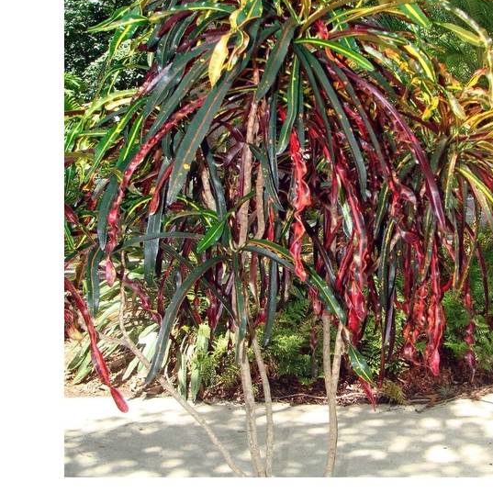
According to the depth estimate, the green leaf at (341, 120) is 1.92 metres from the camera.
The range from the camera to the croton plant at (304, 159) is 2.20 metres.
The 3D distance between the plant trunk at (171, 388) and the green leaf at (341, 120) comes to 0.69 metres.
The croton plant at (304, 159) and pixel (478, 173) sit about 0.38 metres from each other.
